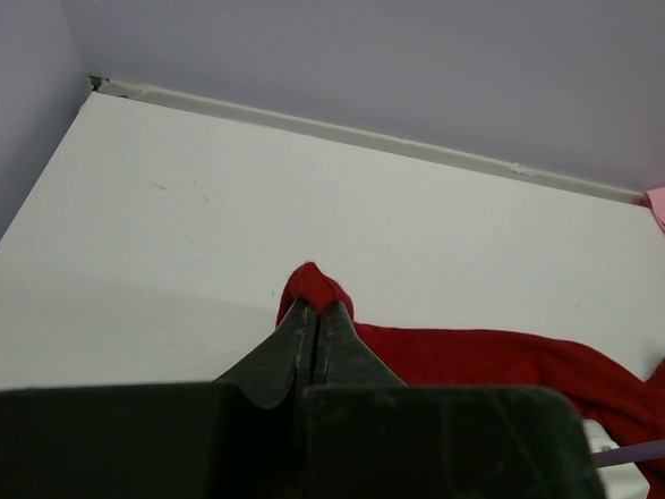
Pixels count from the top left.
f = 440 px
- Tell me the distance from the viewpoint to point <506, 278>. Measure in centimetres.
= 53.0
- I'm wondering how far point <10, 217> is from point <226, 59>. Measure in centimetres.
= 31.1
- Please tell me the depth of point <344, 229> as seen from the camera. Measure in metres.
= 0.530
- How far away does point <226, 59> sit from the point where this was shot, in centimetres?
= 57.0
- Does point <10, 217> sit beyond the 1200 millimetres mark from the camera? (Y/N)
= N.
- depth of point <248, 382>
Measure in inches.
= 3.2
